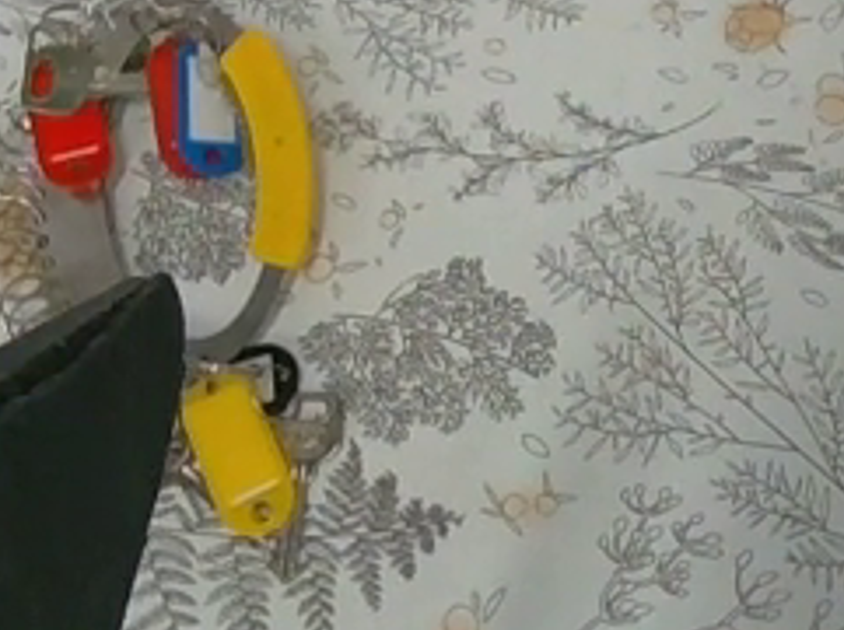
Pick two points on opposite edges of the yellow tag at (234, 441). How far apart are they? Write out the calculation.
Physical size ≈ 5.0 cm
Edges: (207, 374), (272, 533)
Size in the image = √((272 - 207)² + (533 - 374)²) = 172 px
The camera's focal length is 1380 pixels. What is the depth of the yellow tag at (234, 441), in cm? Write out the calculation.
Distance = focal length · physical size / size in the image = 1380 · 5.0 / 172 = 40.1 cm
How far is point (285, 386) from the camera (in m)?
0.399
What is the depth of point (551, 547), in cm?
37.2
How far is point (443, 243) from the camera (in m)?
0.417
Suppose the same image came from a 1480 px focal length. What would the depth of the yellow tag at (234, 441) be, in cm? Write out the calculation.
Distance = focal length · physical size / size in the image = 1480 · 5.0 / 172 = 43.0 cm
